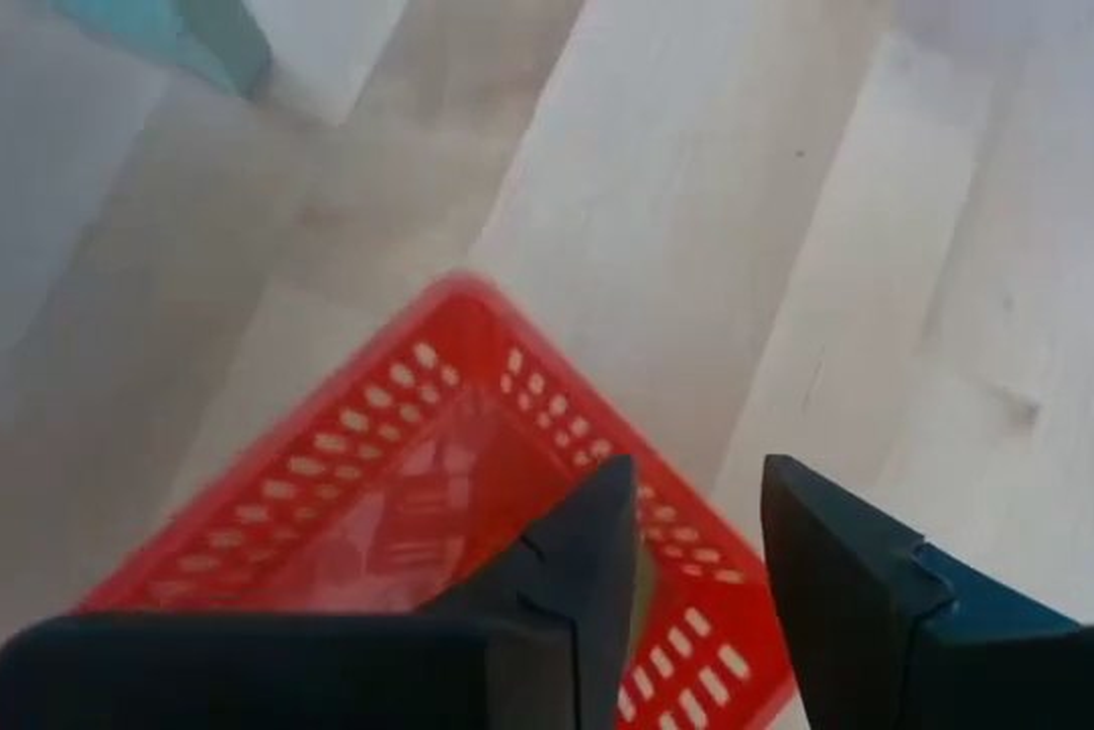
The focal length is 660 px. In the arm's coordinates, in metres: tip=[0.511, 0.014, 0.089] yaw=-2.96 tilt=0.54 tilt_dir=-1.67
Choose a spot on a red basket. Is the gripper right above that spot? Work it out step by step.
Red basket: at (371, 499)
Going straight down, the gripper lands at: (659, 485)
Gap right in the image ≈ -0.070 m
Gap up in the image ≈ -0.004 m
Image right, in the arm's axes = (cos(yaw), sin(yaw)) = (cos(-2.96), sin(-2.96)) = (-0.984, -0.181)
Image up, in the arm's axes = (-sin(yaw), cos(yaw)) = (0.181, -0.984)
Move = gap right × image right + gap up × image up = -0.070 × (-0.984, -0.181) + (-0.004) × (0.181, -0.984) = (0.068, 0.017) m
New position = tip + move = (0.511, 0.014) + (0.068, 0.017) = (0.579, 0.031) m
Distance to move = √(0.068² + 0.017²) = 0.070 m
Lined up (within 0.02 m)? 0.070 ≥ 0.02, so no
